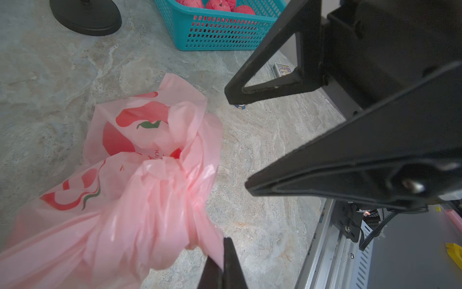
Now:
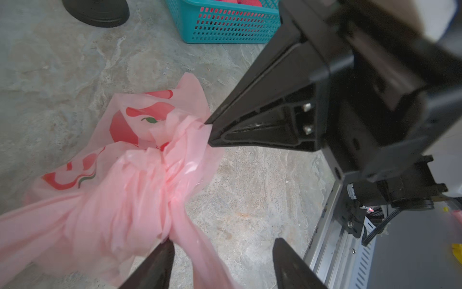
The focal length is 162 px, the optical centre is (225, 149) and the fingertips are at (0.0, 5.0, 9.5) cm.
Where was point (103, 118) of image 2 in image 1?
[92, 129]
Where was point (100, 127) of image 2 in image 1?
[91, 138]
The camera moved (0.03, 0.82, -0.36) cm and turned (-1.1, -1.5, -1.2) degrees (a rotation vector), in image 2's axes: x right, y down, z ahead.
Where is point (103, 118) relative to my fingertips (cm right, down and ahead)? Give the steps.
Same point in image 1: (92, 129)
Lens distortion: small
Without the rotation = (92, 129) rotated by (1.1, 1.5, 1.2) degrees = (99, 124)
Disparity in y = 124 − 118 = 6 px, too small to triangulate
Depth ≈ 24.4 cm
Right of the camera ≈ -18.4 cm
Down from the camera ≈ -4.5 cm
From the fingertips = (right, down, depth) − fingertips = (-18.4, -4.5, 24.4) − (0.0, 5.0, 9.5) = (-18.4, -9.5, 14.9) cm
Between the fingers? no
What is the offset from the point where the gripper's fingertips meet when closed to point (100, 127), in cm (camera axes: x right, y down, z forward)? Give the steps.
Same point in image 1: (91, 138)
Lens distortion: small
Without the rotation = (91, 138) rotated by (1.1, 1.5, 1.2) degrees = (98, 132)
Disparity in y = 132 − 127 = 5 px, too small to triangulate
Depth ≈ 23.9 cm
Right of the camera = (x − centre x) × depth / focal length = (100 − 225) × 23.9 / 162 = -18.4 cm
Down from the camera = (y − centre y) × depth / focal length = (127 − 149) × 23.9 / 162 = -3.2 cm
From the fingertips = (right, down, depth) − fingertips = (-18.4, -3.2, 23.9) − (0.0, 5.0, 9.5) = (-18.4, -8.2, 14.4) cm
Between the fingers? no
